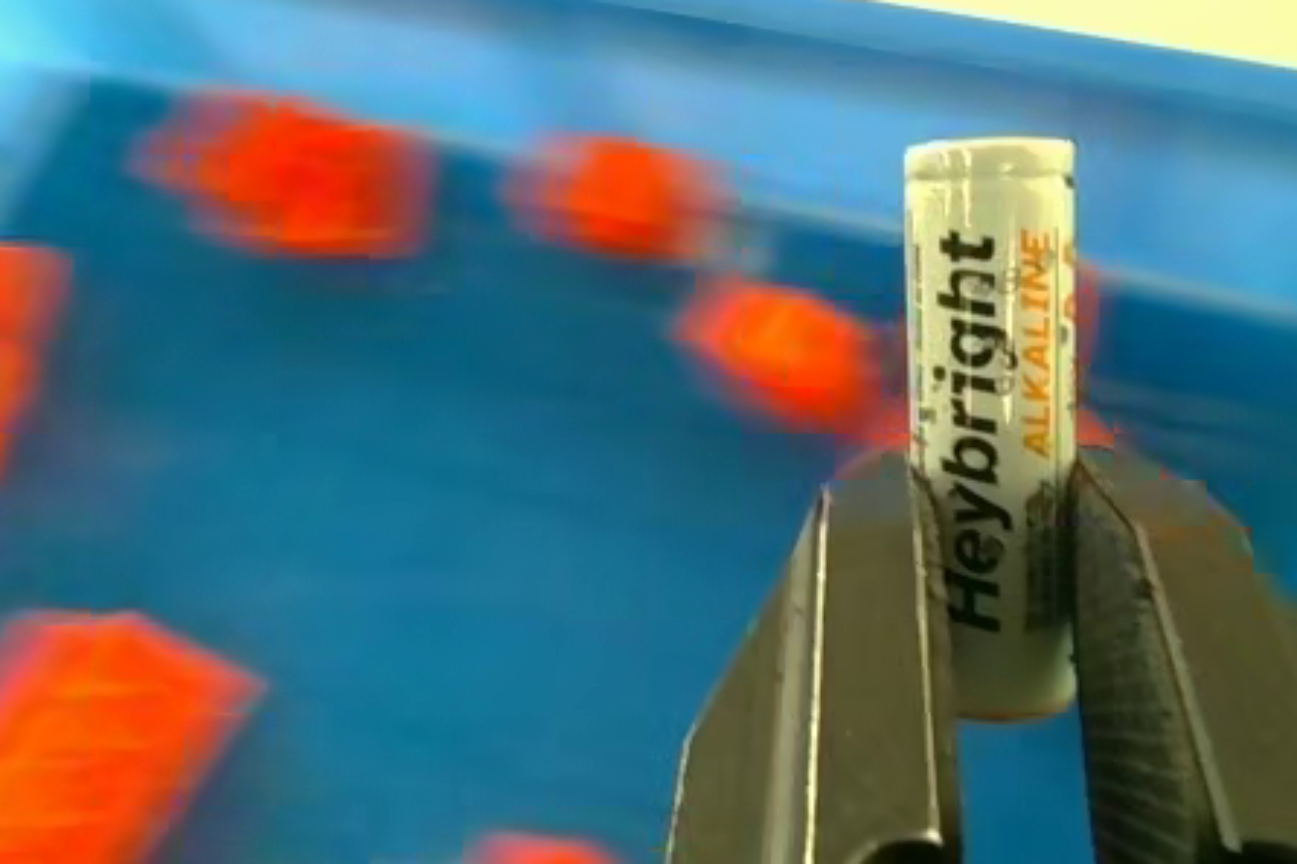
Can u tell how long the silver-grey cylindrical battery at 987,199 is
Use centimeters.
4.5 centimeters end to end.
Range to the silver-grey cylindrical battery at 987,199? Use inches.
Its depth is about 3.4 inches.
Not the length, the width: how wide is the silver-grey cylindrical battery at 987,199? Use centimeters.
I'd say 1.3 centimeters.
